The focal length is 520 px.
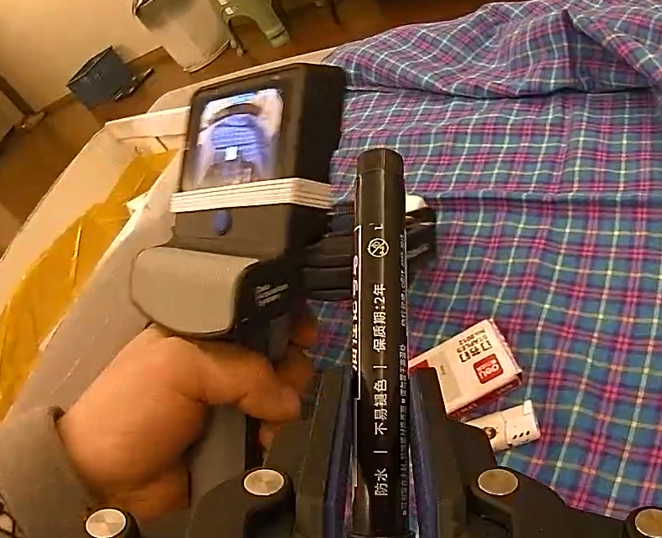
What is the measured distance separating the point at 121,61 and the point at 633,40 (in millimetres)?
3511

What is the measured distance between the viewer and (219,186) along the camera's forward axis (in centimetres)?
22.2

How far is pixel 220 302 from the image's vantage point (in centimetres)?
18.6

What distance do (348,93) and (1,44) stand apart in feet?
16.076

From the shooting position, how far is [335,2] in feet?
5.700

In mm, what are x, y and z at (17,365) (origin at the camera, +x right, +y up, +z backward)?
(-316, -98, -443)

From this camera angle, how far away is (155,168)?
492mm

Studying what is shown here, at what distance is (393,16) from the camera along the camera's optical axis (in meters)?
1.645

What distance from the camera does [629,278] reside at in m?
0.236

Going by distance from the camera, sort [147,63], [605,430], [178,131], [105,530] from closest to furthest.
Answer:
1. [105,530]
2. [605,430]
3. [178,131]
4. [147,63]

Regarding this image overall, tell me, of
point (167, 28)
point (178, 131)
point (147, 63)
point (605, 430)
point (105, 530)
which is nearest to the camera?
point (105, 530)

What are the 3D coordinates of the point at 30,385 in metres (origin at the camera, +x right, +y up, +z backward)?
(-0.175, -0.068, -0.257)

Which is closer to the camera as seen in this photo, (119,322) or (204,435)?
(204,435)

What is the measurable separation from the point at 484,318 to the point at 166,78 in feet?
9.251

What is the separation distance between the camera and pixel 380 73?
44.5 centimetres

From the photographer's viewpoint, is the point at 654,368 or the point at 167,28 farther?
the point at 167,28

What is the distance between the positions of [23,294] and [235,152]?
1.153 feet

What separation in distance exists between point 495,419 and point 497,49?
0.328 meters

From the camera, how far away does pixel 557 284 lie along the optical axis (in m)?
0.257

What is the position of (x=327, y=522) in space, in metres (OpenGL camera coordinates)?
(-0.001, -0.040, -0.074)

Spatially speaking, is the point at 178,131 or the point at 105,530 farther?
the point at 178,131

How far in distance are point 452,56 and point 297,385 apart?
1.089ft

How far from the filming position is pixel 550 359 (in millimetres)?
233
